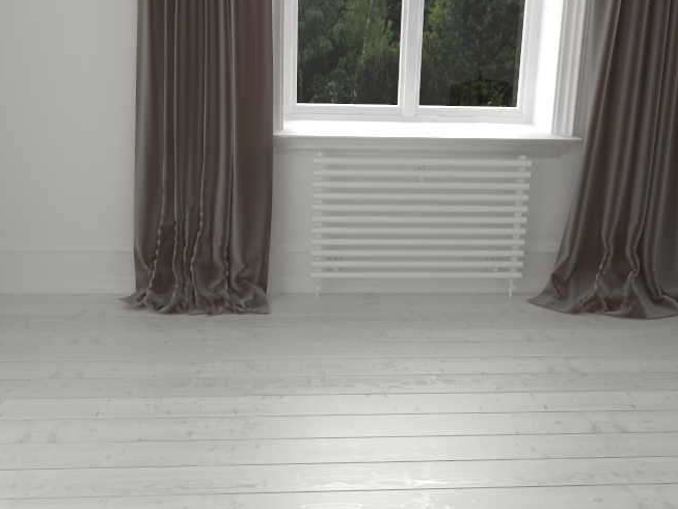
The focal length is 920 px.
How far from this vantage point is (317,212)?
3.72 m

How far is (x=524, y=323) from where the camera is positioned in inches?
142

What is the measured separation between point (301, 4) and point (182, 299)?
1350mm

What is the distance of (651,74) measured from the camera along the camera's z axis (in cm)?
360

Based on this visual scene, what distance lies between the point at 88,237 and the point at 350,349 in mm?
1225

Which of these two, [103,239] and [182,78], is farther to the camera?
[103,239]

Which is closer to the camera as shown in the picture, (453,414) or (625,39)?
(453,414)

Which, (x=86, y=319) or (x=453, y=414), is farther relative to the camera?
(x=86, y=319)

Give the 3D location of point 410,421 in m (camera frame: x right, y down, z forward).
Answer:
(0.22, 0.50, 2.79)

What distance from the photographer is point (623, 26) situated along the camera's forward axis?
3.59 metres

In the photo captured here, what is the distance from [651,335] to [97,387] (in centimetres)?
206

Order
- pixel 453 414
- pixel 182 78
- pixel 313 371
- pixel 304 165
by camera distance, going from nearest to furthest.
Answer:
pixel 453 414 < pixel 313 371 < pixel 182 78 < pixel 304 165

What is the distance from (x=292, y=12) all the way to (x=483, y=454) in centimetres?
213

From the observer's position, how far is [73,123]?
363 cm

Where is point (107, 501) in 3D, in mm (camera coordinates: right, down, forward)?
(-583, 622, 2331)

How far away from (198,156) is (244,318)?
0.65m

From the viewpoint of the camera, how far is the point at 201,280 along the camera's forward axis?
3677 mm

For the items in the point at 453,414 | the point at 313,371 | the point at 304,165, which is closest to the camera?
the point at 453,414

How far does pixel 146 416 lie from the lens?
278 centimetres

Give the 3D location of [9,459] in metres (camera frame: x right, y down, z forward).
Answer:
(-0.89, 0.56, 2.52)

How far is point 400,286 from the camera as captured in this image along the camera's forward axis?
3.91 m

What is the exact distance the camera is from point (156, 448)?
2594mm

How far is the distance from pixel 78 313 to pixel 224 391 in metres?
0.93
